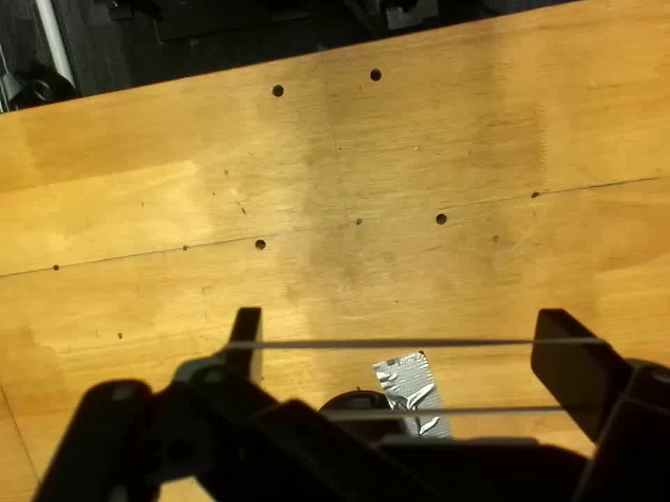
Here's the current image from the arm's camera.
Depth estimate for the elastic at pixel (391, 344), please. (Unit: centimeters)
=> Approximately 47.0 centimeters.
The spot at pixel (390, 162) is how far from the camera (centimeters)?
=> Approximately 42.8 centimeters.
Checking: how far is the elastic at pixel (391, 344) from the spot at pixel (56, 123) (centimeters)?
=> ~35.3 centimeters
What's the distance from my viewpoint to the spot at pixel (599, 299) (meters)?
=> I'd estimate 0.456 meters.
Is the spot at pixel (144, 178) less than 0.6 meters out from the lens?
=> yes
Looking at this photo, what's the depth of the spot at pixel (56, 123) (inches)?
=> About 16.9 inches from the camera.
